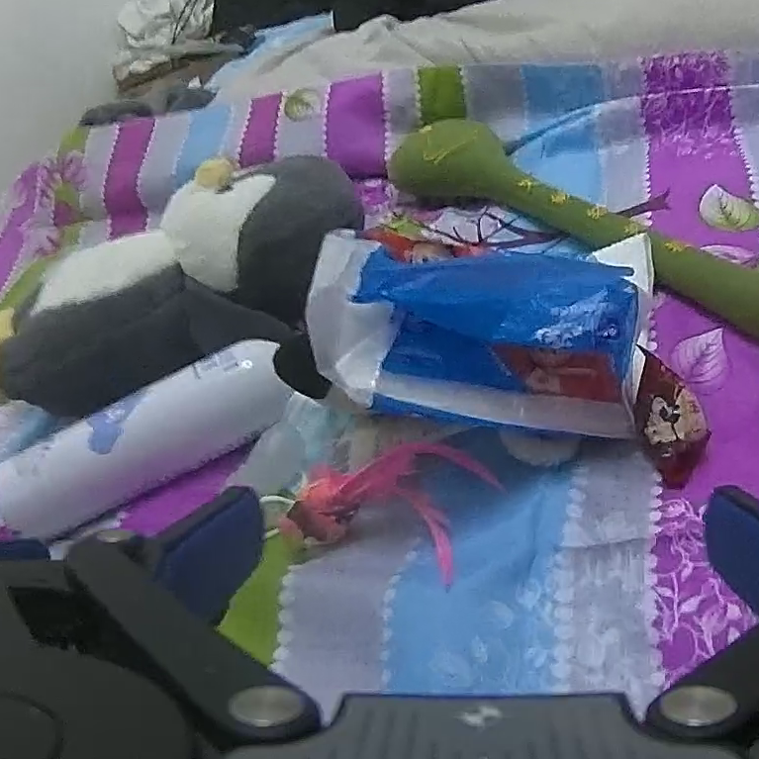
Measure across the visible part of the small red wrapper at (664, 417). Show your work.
True size ≈ 3.1 cm
Opposite edges: (640, 433), (696, 398)
Size in the image = √((696 − 640)² + (433 − 398)²) = 66 px
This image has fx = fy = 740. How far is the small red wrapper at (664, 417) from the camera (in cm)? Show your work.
Distance = focal length × true size ÷ size in the image = 740 × 3.1 ÷ 66 = 34.8 cm
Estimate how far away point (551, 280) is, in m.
0.319
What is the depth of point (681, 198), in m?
0.508
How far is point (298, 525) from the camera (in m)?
0.338
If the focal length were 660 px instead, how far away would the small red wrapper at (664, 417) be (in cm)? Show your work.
Distance = focal length × true size ÷ size in the image = 660 × 3.1 ÷ 66 = 31.0 cm
